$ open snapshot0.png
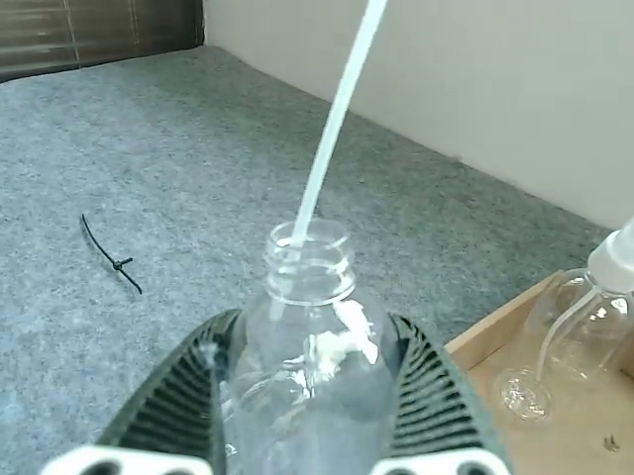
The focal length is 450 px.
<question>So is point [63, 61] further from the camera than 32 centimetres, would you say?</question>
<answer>Yep.</answer>
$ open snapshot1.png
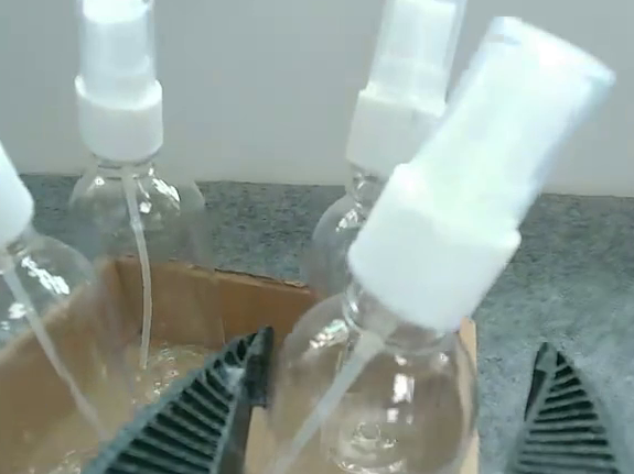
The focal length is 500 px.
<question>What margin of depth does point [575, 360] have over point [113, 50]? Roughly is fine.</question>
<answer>10 centimetres.</answer>
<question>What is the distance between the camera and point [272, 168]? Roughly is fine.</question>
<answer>36 centimetres.</answer>
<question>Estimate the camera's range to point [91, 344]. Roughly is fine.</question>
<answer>13 centimetres.</answer>
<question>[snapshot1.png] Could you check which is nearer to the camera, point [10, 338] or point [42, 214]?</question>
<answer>Point [10, 338].</answer>
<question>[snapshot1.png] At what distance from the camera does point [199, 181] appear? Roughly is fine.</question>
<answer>36 centimetres.</answer>
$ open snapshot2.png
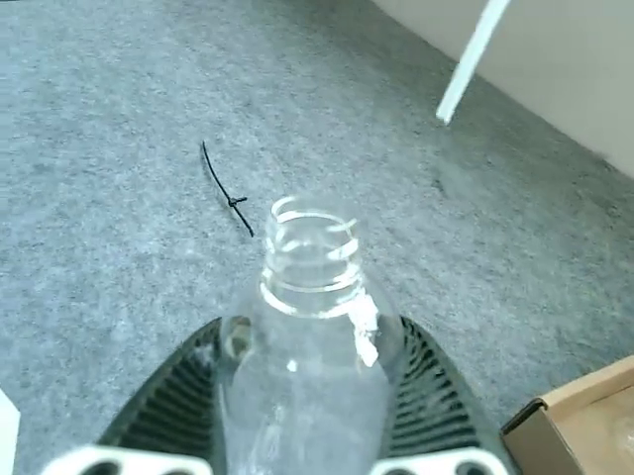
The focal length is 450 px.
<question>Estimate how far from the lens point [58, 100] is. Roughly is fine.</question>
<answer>36 centimetres.</answer>
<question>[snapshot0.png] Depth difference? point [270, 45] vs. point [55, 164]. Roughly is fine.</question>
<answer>21 centimetres.</answer>
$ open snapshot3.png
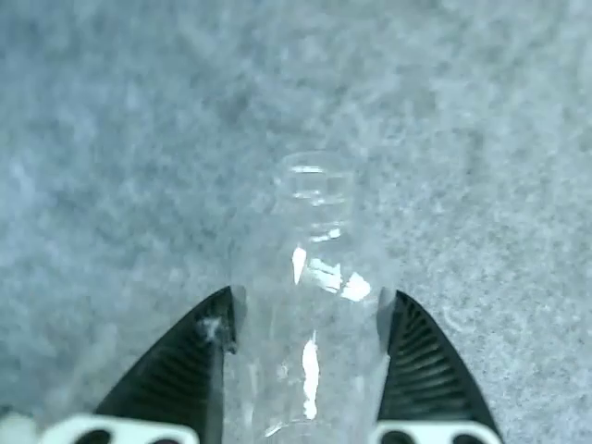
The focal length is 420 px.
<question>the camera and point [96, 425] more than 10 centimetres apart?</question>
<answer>Nope.</answer>
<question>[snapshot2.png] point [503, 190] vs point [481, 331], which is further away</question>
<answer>Point [503, 190].</answer>
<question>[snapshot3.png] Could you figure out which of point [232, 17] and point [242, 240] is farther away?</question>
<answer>Point [242, 240].</answer>
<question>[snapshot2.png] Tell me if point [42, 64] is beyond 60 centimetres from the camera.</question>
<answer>Nope.</answer>
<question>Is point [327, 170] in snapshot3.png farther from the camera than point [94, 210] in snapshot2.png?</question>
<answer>Nope.</answer>
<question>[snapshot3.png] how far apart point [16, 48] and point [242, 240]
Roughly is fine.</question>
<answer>7 centimetres.</answer>
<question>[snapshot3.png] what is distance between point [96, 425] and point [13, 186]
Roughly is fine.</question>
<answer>7 centimetres.</answer>
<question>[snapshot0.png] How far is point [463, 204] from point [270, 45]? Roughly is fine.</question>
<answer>37 centimetres.</answer>
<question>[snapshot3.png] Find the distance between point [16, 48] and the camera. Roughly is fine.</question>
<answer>10 centimetres.</answer>
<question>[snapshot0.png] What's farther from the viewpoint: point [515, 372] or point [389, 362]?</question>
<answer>Point [515, 372].</answer>
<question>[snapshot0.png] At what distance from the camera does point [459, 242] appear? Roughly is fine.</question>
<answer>38 centimetres.</answer>
